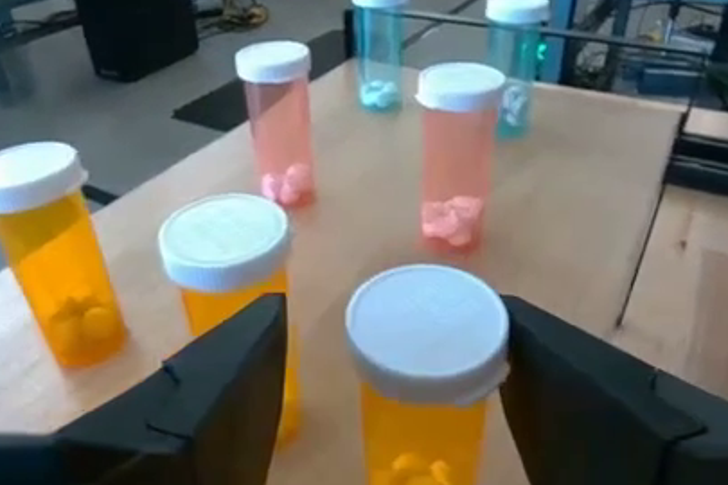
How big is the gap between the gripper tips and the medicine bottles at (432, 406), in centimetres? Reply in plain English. The medicine bottles at (432, 406) sits 2.3 centimetres from the gripper's fingertips.
